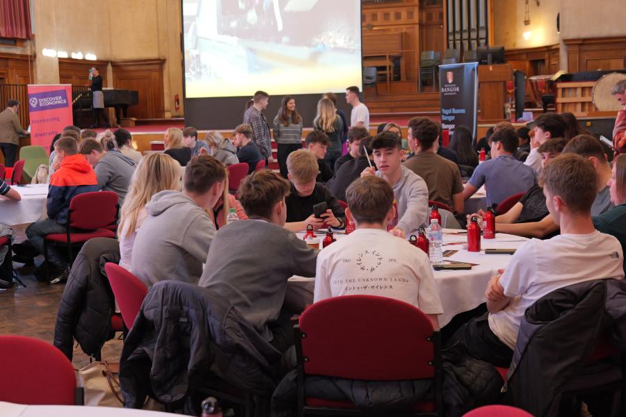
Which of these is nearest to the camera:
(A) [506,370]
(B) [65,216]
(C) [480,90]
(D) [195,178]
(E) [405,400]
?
(E) [405,400]

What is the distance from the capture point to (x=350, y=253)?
273 centimetres

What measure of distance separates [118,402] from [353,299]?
110 cm

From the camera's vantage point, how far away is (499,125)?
6.05 metres

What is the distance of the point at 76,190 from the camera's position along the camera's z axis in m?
6.27

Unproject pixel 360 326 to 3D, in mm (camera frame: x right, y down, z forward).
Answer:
(151, 375, 2389)

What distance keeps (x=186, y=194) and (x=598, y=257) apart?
6.14 ft

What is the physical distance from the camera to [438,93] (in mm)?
16641

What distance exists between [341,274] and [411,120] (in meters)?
3.12

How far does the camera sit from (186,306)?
2.61m

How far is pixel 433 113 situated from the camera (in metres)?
15.6

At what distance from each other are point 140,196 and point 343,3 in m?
11.0

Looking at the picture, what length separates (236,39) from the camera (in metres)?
15.0

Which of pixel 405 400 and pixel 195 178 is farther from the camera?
pixel 195 178

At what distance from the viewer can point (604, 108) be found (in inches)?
424

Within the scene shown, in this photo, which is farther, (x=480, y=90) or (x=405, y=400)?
(x=480, y=90)

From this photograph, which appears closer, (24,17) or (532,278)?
(532,278)

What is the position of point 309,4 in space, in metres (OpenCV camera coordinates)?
(-0.07, -3.94, 14.49)

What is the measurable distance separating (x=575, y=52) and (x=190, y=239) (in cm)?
1340

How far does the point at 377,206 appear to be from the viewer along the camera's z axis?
2822 mm

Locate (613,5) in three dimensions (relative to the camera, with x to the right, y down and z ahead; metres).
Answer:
(5.88, -3.96, 14.70)

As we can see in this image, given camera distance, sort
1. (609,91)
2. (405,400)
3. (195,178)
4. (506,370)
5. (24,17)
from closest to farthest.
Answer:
(405,400) → (506,370) → (195,178) → (609,91) → (24,17)

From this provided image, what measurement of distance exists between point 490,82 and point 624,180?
10.8 metres
